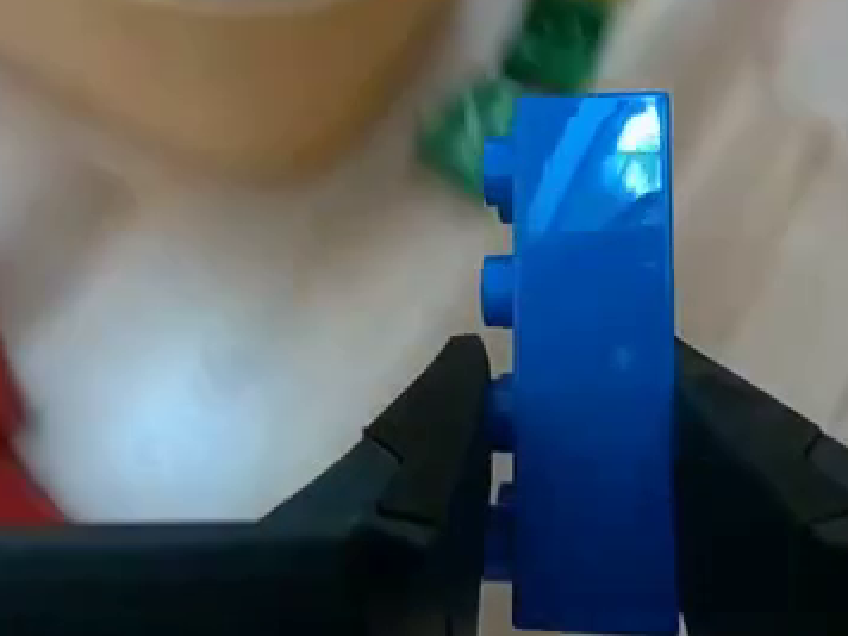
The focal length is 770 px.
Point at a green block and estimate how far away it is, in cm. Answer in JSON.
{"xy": [556, 48], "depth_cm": 26.7}
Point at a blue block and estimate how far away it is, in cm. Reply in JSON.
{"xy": [575, 177], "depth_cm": 9.9}
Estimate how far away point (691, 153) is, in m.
0.284
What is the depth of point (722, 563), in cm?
7.2
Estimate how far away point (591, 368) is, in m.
0.095
